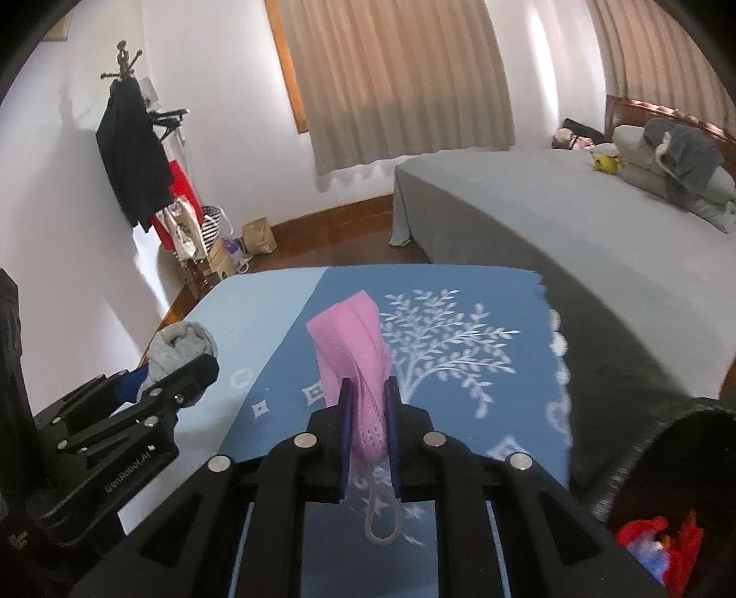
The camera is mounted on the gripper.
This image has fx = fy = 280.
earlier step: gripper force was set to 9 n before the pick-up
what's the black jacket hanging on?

the coat rack

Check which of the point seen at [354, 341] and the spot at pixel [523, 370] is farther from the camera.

the spot at pixel [523, 370]

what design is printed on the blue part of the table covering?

it has a white tree with leafy branches, plus some little diamond-like star shapes.

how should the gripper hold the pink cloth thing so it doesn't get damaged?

gently, without yanking or stretching it

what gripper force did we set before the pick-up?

it was set to 9 n.

